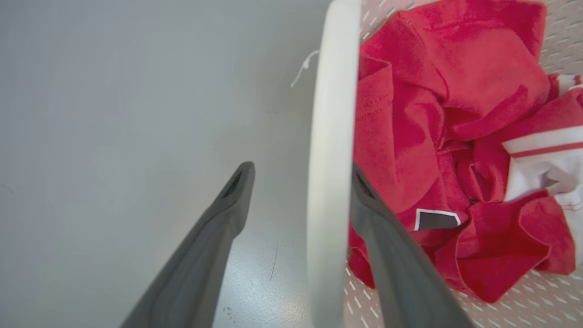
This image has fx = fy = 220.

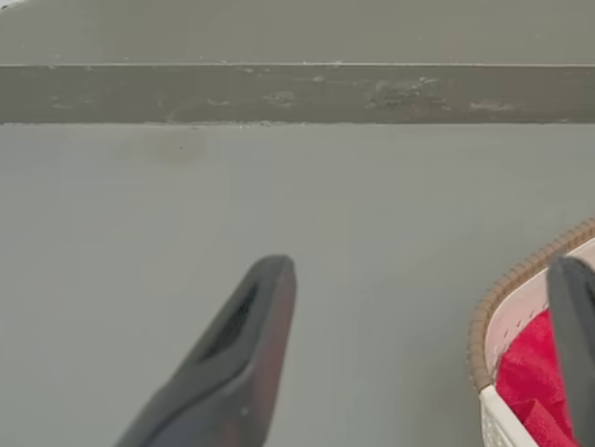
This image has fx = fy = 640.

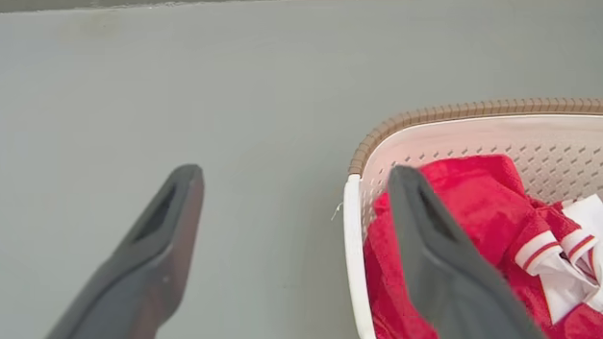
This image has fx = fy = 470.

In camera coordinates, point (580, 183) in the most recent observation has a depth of 16.0in.
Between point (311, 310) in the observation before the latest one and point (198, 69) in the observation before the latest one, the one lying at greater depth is point (198, 69) in the observation before the latest one.
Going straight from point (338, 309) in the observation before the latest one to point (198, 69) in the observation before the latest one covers 11.7in.
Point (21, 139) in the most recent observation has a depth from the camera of 20.5in.
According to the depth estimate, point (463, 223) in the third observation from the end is 6.3in from the camera.
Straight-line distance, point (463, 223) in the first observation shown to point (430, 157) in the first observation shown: 2.7in.
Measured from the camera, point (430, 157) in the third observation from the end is 5.3in away.
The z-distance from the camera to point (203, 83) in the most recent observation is 22.1in.
